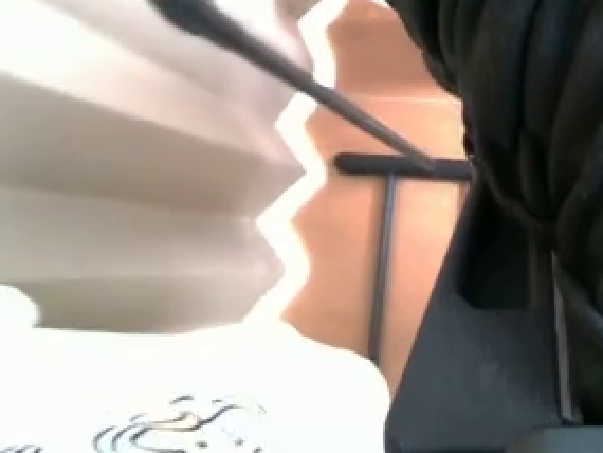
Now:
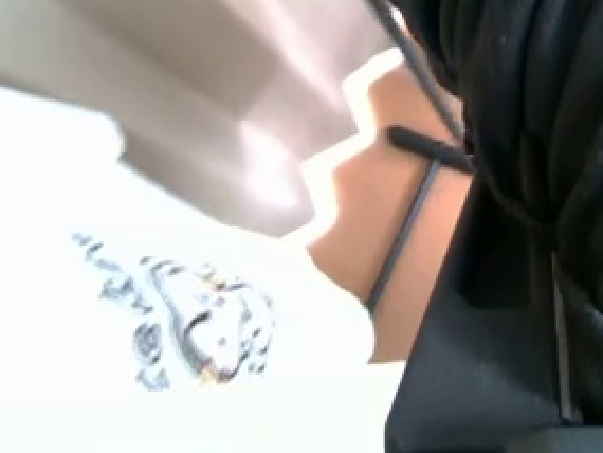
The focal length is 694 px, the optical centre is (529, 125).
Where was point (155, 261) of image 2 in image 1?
[112, 433]
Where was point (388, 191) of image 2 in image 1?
[354, 221]
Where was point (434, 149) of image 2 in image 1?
[386, 164]
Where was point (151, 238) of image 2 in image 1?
[102, 400]
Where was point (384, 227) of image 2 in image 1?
[361, 259]
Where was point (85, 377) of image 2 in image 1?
out of view
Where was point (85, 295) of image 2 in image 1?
out of view
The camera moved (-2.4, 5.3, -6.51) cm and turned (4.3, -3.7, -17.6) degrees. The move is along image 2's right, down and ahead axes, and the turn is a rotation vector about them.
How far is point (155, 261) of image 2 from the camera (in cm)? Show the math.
In image 1: (112, 433)
Lens distortion: small
Without the rotation = (112, 433) rotated by (-4.3, 3.7, 17.6) degrees = (80, 348)
Disparity in y = 348 − 261 = 87 px
Pixels from centre = 348 − 125 = 223 px
Depth = (focal length × move down − pixels from centre × move ahead) ÷ disparity = (694 × 5.3 − 223 × (-6.51)) ÷ 87 = (3678.2 − (-1451.73)) ÷ 87 = 5129.93 ÷ 87 = 59.0 cm
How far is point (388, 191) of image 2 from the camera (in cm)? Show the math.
In image 1: (354, 221)
Lens distortion: small
Without the rotation = (354, 221) rotated by (-4.3, 3.7, 17.6) degrees = (370, 221)
Disparity in y = 221 − 191 = 30 px
Pixels from centre = 221 − 125 = 96 px
Depth = (focal length × move down − pixels from centre × move ahead) ÷ disparity = (694 × 5.3 − 96 × (-6.51)) ÷ 30 = (3678.2 − (-624.96)) ÷ 30 = 4303.16 ÷ 30 = 143.4 cm
